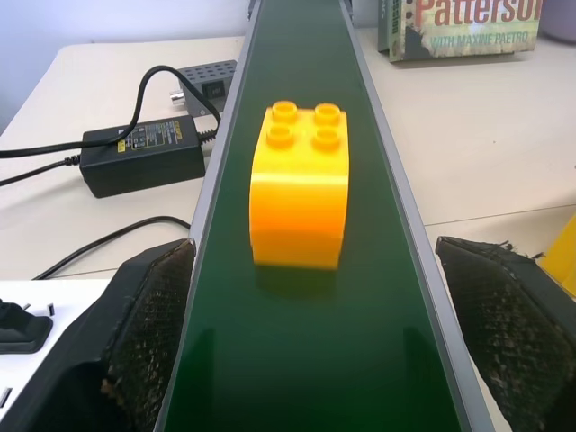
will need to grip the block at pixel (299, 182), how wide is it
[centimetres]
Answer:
3
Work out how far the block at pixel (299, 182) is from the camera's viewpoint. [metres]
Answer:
0.11
